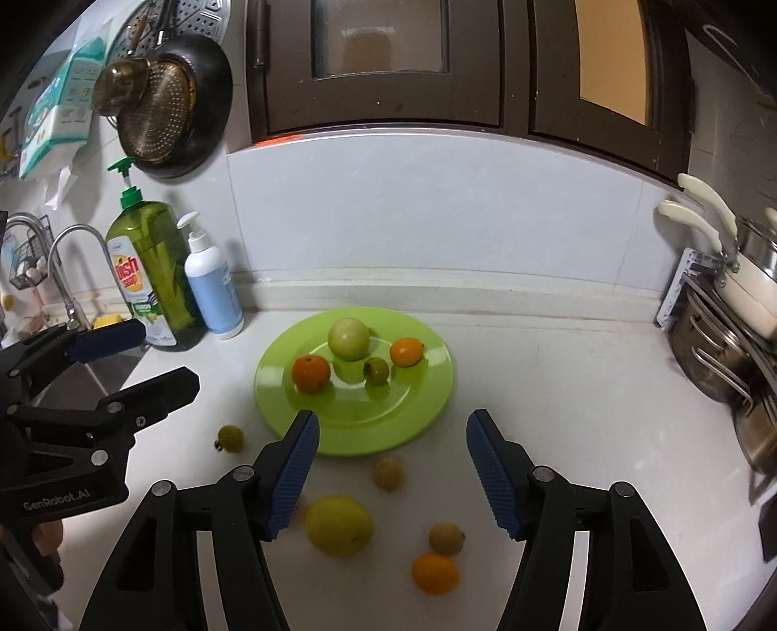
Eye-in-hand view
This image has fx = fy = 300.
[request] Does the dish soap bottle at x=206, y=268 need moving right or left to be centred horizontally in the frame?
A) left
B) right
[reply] B
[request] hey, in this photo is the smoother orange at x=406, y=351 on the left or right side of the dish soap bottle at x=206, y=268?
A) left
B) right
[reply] B
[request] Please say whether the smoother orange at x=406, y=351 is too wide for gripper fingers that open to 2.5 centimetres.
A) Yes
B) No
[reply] A
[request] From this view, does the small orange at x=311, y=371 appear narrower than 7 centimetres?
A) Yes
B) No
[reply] A
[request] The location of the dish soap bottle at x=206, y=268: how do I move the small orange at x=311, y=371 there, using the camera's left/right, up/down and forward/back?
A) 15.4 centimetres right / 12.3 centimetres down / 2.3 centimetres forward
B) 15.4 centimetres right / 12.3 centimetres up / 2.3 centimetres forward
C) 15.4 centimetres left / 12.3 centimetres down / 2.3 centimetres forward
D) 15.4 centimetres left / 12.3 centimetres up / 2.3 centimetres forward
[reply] D
